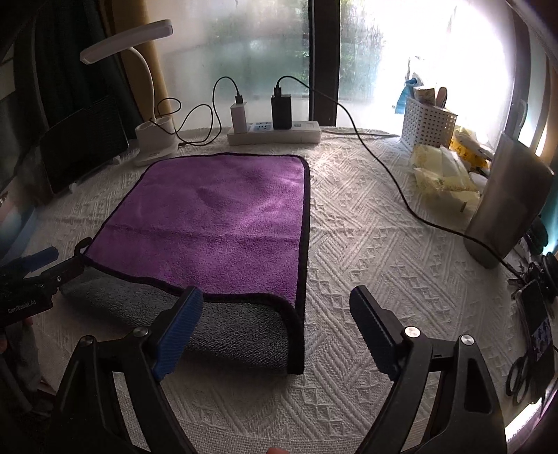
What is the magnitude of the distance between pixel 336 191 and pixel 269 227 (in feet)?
0.378

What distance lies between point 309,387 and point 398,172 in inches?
13.23

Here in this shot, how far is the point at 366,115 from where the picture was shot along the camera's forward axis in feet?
1.693

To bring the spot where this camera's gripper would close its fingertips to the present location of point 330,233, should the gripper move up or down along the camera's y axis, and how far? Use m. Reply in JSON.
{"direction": "up", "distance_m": 0.032}

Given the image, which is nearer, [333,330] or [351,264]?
[333,330]

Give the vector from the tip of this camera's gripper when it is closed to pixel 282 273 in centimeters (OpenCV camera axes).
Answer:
(0.4, 0.3, 6.1)

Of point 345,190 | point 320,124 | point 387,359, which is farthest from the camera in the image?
point 320,124

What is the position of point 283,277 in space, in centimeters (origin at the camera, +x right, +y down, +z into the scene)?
(0.6, 4.2, 18.7)

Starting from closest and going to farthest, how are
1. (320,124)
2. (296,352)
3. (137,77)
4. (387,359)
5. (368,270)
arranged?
1. (387,359)
2. (296,352)
3. (368,270)
4. (137,77)
5. (320,124)

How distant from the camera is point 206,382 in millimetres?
126

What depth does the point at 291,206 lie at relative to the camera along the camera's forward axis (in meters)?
0.255

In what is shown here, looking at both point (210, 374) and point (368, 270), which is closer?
point (210, 374)

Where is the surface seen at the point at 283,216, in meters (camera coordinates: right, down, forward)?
(0.007, -0.015, 0.244)

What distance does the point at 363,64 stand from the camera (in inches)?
16.12

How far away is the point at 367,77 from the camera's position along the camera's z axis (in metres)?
0.435

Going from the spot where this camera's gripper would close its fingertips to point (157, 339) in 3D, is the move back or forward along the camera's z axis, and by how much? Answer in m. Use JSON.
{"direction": "back", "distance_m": 0.065}

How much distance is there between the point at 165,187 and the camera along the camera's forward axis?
0.989 ft

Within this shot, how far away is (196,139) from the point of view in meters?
0.447

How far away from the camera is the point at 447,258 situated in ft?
0.614

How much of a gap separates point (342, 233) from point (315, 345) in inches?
4.94

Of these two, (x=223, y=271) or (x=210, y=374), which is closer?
(x=210, y=374)

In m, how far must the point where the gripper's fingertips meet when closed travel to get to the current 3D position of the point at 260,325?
0.036

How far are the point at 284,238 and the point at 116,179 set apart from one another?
1.255 feet

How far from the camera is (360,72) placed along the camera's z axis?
0.429 metres

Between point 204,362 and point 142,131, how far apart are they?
45.3cm

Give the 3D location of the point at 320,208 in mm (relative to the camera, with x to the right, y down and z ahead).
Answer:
(53, -26, 259)

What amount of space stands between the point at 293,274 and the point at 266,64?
0.560 metres
